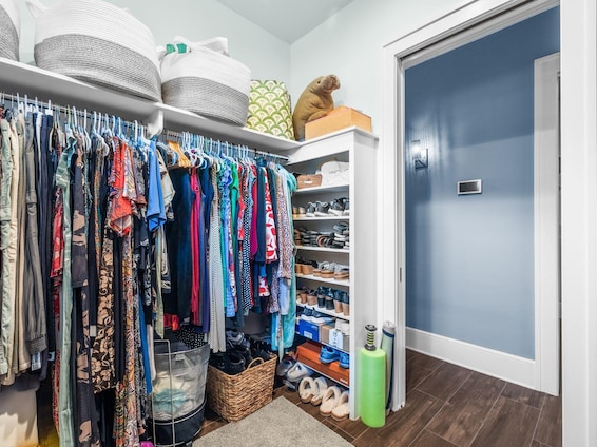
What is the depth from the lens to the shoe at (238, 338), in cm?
194.3
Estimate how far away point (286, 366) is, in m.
2.156
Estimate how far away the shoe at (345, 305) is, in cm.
184.1
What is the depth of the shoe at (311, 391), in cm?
194.1
